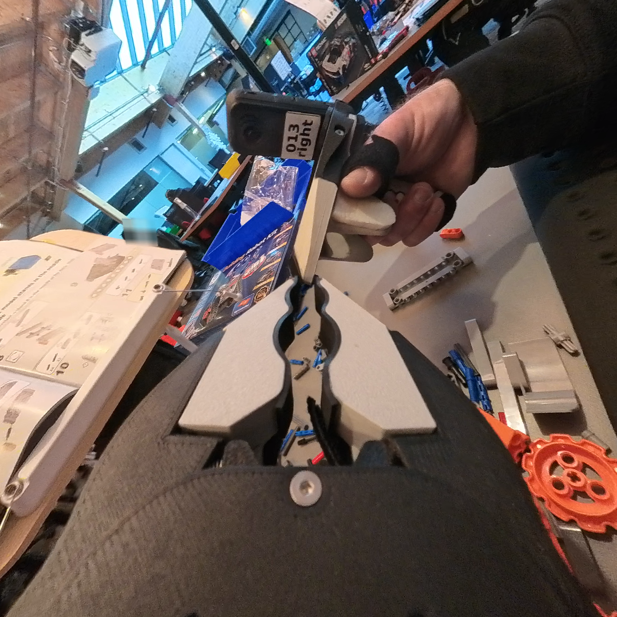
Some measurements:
The camera sees the spot at (219, 204) at a depth of 93 inches.
From where the picture was taken, the spot at (603, 577) is about 4 inches away.
The depth of the spot at (271, 27) exceeds that of the spot at (282, 342) by 189 inches.
Between the spot at (290, 263) and the spot at (243, 228), the one more in the foreground is the spot at (290, 263).
The picture puts the spot at (61, 305) at a depth of 11 inches.
The distance of the spot at (271, 27) from the spot at (282, 342) is about 284 inches.
distance from the spot at (603, 577) to the spot at (61, 305) is roughly 18 inches
